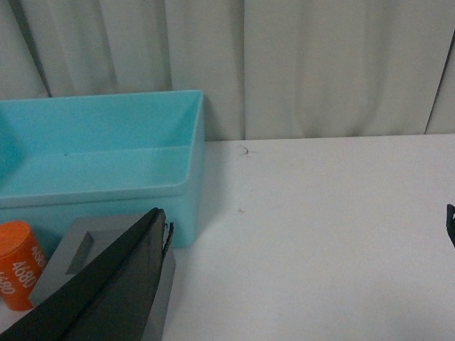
How far ahead of the fingertips, along the approach axis, is the square-recess cube @ column 87, row 247 (inches)? Answer in JSON.
=> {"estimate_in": 6.1}
What forward distance along the tool axis separates the fingertips from the cylinder @ column 13, row 265 (inches)? Answer in JSON.
=> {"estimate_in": 5.5}
What vertical jog, in the tool frame, puts the fingertips in line with the cylinder @ column 13, row 265 (inches)? Answer in JSON. Positive means up.
=> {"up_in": -7.8}
Should the hand be moved left or right to match up with the cylinder @ column 13, row 265? Answer in JSON.
=> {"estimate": "left"}
